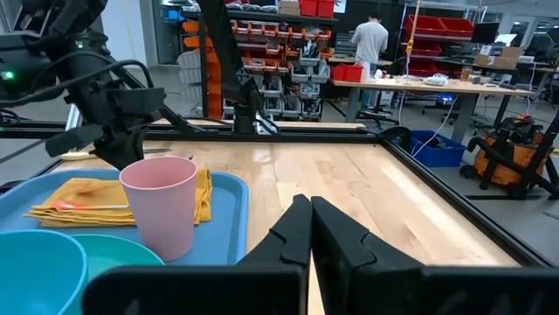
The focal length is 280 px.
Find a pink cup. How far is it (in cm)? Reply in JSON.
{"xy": [160, 206], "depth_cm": 28.5}
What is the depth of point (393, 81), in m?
2.36
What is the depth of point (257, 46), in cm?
219.3
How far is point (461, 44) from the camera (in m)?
3.71
